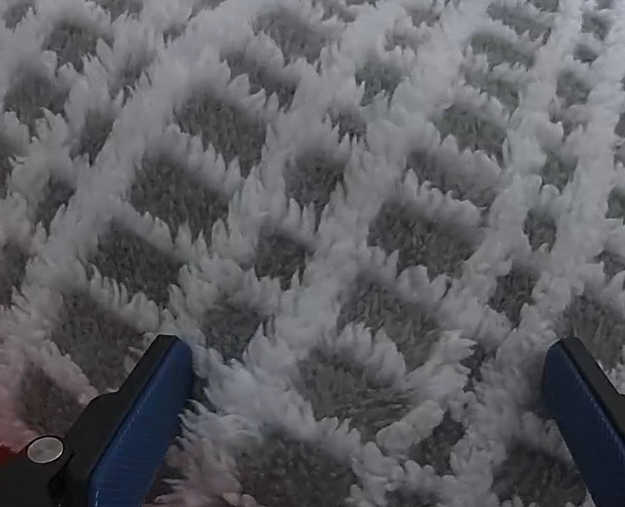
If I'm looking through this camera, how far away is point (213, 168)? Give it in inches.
4 inches
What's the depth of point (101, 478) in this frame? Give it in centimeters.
7 centimeters
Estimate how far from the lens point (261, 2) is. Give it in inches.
5 inches
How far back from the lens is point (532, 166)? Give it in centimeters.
11 centimeters
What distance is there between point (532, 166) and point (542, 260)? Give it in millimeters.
24 millimeters
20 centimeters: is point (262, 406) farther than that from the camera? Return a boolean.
false
